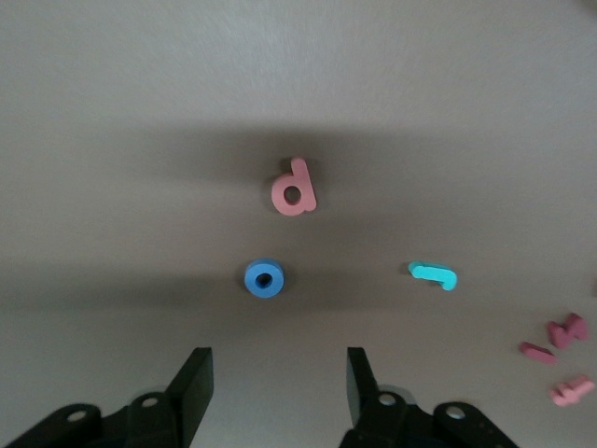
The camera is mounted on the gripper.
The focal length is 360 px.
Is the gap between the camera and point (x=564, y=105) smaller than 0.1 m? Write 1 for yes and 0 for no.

0

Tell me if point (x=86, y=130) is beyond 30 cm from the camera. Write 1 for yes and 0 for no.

0

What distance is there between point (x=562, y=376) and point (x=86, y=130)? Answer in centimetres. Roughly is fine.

Just about 39 cm.

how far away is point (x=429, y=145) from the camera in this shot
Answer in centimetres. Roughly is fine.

It's roughly 22 cm from the lens.

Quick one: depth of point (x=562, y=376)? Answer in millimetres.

About 291 mm from the camera.

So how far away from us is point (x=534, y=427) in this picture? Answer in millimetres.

It's about 309 mm away.

